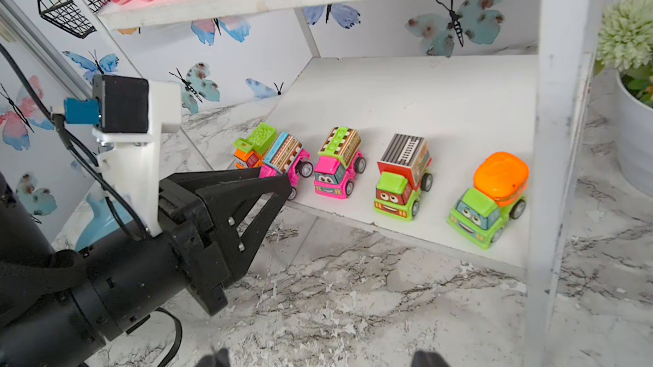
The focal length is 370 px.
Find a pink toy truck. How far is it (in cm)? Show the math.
Location: (341, 161)
Edge pixels: (334, 197), (349, 128)
Size in the image = √((349 − 334)² + (197 − 128)²) = 71 px
Actual size ≈ 5.4 cm
Distance from the camera = focal length × actual size / size in the image = 370 × 5.4 / 71 = 28.1 cm
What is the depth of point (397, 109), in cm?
34.6
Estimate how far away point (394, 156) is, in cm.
26.0
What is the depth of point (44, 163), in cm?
79.5
